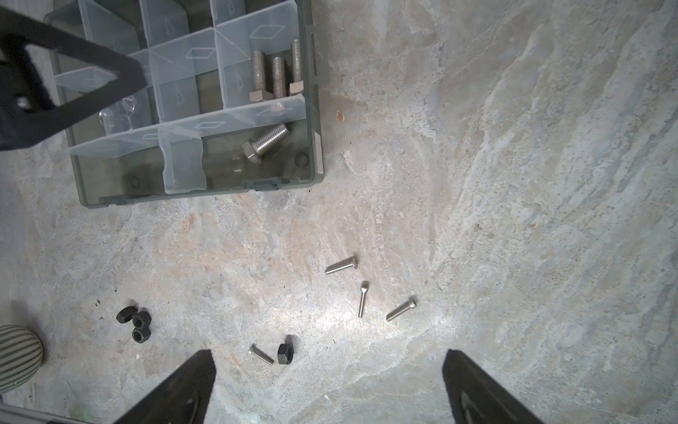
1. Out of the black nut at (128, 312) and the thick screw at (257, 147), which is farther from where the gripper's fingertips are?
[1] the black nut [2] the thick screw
[1]
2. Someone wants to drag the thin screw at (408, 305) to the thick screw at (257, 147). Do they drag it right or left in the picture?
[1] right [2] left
[2]
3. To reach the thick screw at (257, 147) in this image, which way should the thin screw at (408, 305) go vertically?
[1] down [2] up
[2]
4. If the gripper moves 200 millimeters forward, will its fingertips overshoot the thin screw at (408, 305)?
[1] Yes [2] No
[1]
